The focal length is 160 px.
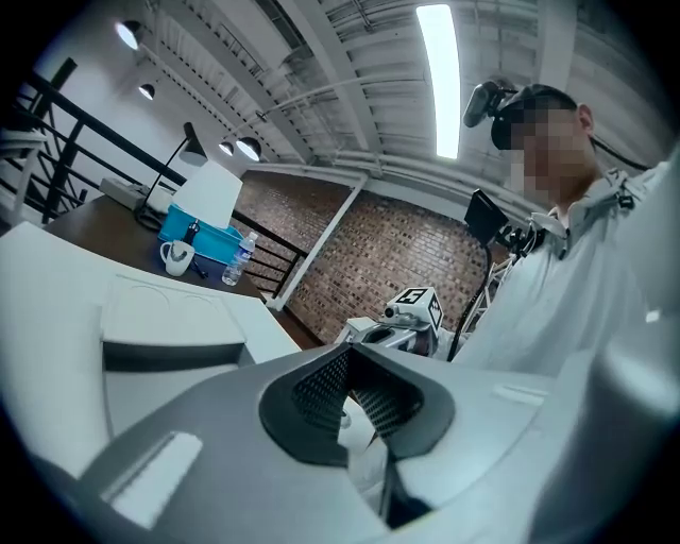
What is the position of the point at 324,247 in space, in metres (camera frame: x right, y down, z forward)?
(-0.260, -0.357, 2.415)

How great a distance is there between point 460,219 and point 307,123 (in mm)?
2841

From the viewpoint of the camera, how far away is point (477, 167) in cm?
129.1

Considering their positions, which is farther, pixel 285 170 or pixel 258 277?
pixel 285 170

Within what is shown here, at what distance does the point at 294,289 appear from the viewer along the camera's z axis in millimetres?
2377

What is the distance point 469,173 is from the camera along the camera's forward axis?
1439 mm

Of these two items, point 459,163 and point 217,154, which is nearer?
point 459,163

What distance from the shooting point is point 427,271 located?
174.9 cm

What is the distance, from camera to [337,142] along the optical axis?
2.163m

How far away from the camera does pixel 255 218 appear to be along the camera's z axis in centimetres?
334.4

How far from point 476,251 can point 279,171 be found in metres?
4.274

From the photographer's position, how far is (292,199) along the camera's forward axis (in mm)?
3031

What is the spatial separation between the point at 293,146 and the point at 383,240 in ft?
8.399

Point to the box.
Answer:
(169, 328)

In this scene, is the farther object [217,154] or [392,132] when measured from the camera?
[217,154]

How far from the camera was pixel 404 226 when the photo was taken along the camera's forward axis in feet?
6.593

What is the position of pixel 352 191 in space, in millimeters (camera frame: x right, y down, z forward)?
(173, -1292, 2470)

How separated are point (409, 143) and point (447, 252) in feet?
4.766
